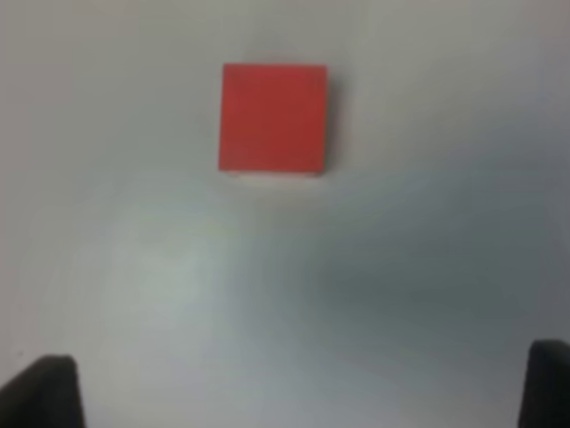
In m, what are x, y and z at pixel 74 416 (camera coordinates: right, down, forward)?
(-0.039, 0.037, 0.116)

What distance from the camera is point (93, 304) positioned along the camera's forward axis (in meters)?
0.285

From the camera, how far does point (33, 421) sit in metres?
0.098

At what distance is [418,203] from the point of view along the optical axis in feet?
0.928

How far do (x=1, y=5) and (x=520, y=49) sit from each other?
0.237 metres

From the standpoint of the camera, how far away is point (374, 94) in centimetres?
28.6

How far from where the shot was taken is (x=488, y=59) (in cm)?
28.5

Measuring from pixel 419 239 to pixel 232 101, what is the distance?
0.104 metres

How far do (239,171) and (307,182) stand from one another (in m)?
0.043

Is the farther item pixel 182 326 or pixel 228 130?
pixel 182 326

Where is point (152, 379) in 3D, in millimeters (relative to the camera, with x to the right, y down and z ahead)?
(-60, 74, 283)

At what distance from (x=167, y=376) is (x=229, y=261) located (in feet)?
0.192

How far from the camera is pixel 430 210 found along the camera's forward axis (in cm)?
28.3

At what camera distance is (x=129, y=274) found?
28.5cm

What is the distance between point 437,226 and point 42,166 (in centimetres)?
18.1

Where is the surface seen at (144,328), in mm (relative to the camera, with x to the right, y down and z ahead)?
(-63, 52, 284)

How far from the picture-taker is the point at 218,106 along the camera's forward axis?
288 mm

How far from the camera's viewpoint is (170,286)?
0.285m

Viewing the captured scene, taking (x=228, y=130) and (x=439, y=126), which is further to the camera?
(x=439, y=126)

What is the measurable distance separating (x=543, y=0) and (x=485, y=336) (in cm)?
15.0
